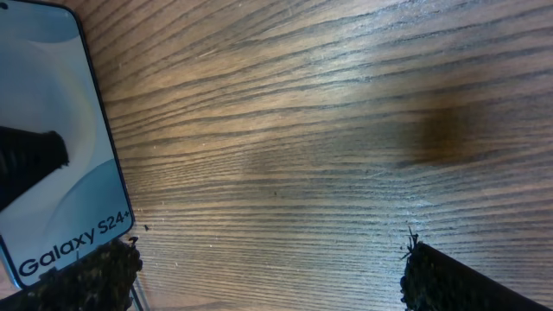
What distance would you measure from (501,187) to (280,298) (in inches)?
5.44

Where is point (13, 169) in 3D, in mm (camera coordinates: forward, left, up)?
(143, 134, -8)

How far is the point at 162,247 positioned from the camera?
216mm

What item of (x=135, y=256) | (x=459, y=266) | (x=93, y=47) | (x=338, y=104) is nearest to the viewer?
(x=459, y=266)

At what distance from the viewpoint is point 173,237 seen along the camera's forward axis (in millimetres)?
206

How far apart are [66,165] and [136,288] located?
0.438 feet

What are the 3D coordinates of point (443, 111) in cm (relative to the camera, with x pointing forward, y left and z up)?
(11.5, -7.0, 1.8)

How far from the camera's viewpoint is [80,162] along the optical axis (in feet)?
0.598

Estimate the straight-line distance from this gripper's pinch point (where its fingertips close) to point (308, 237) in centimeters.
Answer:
6.9

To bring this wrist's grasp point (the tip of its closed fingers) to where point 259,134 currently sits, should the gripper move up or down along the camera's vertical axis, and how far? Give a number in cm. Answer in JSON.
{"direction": "up", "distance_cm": 4.6}

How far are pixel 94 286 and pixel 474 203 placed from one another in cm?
14.3

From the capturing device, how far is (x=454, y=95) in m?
0.112

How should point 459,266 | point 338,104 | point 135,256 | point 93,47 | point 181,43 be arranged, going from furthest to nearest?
point 93,47, point 181,43, point 338,104, point 135,256, point 459,266

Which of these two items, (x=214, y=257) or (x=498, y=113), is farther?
(x=214, y=257)

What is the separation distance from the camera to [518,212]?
4.54 inches

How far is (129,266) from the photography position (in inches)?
3.54

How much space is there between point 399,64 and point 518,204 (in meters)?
0.076

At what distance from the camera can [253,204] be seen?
16.8cm

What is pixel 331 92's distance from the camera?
13.1 centimetres

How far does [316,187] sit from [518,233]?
0.088m

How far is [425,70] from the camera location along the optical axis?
0.113 meters

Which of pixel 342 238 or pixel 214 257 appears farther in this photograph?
pixel 214 257

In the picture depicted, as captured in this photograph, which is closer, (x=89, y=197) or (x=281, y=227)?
(x=281, y=227)

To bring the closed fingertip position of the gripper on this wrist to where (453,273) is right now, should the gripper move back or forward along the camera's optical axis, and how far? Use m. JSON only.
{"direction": "back", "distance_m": 0.022}

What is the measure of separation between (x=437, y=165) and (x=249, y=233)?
11.2 cm

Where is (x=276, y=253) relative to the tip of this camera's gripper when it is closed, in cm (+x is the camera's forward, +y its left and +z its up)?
(7.8, -0.1, -2.6)

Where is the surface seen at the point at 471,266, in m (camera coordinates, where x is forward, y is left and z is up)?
(0.129, -0.092, -0.052)
